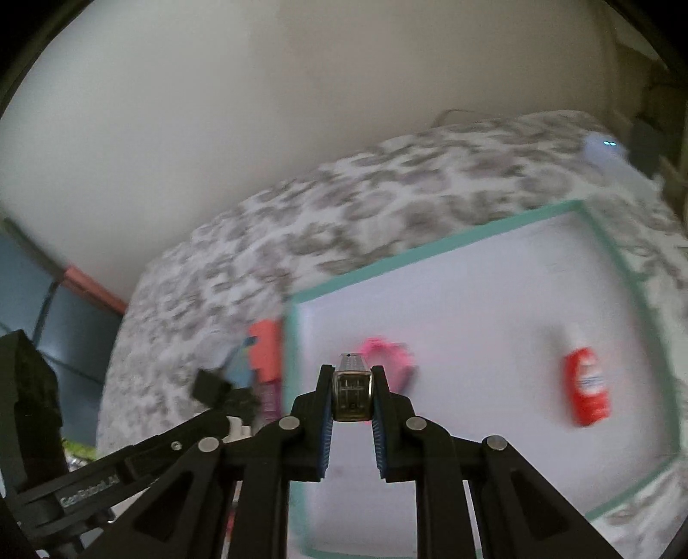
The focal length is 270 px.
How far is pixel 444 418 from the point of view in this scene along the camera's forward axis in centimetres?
16.5

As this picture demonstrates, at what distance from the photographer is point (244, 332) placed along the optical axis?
0.304 meters

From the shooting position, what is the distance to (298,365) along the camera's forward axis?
0.224 metres

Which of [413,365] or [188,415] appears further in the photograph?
[188,415]

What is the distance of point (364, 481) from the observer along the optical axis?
167 millimetres

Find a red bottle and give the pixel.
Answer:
[587,383]

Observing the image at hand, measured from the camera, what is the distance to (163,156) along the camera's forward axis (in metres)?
0.423

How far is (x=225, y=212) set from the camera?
1.743 ft

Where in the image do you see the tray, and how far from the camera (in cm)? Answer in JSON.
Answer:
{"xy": [473, 234], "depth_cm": 19.5}

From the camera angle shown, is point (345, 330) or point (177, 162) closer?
point (345, 330)

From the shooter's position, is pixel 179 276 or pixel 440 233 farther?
pixel 179 276

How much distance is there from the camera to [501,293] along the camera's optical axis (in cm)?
18.5

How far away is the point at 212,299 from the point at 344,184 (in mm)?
266

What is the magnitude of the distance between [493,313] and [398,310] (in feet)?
0.261

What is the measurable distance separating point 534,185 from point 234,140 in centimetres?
50.3

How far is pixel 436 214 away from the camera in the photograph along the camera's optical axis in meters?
0.252

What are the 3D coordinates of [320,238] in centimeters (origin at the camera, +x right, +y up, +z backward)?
(-3.4, 7.9, -31.6)

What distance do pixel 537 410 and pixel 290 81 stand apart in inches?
20.44

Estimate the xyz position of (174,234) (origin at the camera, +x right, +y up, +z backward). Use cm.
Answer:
(-51.7, 20.4, -64.4)
